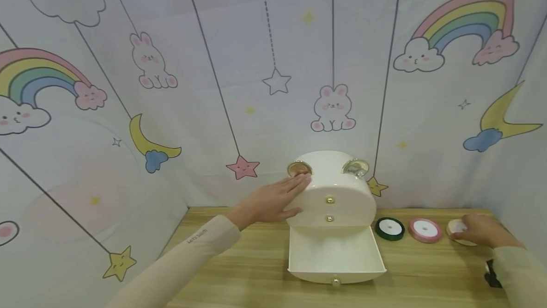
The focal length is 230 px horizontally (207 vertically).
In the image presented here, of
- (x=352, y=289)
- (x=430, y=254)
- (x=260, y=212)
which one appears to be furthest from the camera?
(x=430, y=254)

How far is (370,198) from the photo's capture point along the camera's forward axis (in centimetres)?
54.3

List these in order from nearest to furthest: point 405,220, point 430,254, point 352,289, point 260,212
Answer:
1. point 260,212
2. point 352,289
3. point 430,254
4. point 405,220

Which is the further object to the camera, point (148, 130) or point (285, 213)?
point (148, 130)

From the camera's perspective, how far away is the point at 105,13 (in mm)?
512

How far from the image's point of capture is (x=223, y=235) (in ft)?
1.359

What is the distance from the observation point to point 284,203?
49.1 centimetres

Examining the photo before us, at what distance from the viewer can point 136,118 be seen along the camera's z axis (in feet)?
2.161

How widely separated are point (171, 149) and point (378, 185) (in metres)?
0.654

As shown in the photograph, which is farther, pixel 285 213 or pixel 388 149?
pixel 388 149

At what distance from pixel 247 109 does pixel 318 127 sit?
0.198m

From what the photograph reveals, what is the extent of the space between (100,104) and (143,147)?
0.535 feet

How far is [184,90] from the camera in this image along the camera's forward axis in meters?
0.581

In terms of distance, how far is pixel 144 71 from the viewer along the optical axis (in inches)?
22.72

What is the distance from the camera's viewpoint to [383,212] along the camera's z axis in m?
0.698

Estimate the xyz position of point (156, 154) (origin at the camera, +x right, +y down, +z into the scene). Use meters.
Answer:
(-0.366, 0.002, 0.718)

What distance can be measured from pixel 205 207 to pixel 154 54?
0.575 meters

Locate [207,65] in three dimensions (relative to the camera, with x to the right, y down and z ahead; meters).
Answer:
(-0.153, -0.228, 0.535)

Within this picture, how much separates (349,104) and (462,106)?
258 mm

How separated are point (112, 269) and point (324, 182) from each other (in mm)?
572

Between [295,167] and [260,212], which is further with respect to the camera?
[295,167]

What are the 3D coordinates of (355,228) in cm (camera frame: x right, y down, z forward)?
(21.2, 21.4, 57.7)

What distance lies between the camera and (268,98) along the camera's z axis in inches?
22.78
